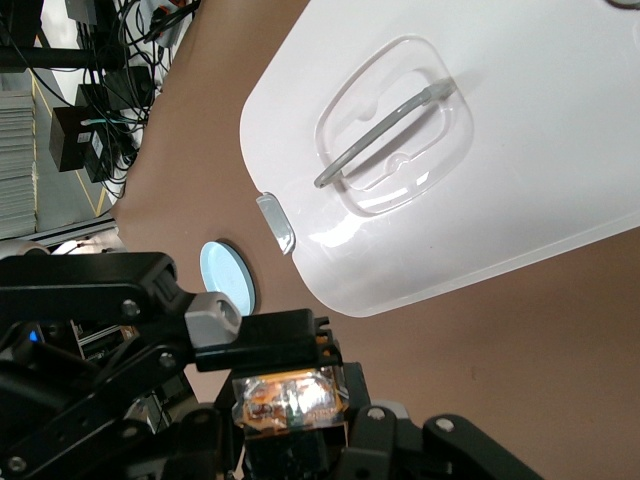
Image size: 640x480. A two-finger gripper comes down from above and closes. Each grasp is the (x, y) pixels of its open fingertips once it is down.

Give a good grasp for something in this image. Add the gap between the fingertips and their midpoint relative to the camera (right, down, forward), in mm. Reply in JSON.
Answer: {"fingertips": [[371, 125], [392, 160]], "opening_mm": 29, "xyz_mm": [41, -68, 267]}

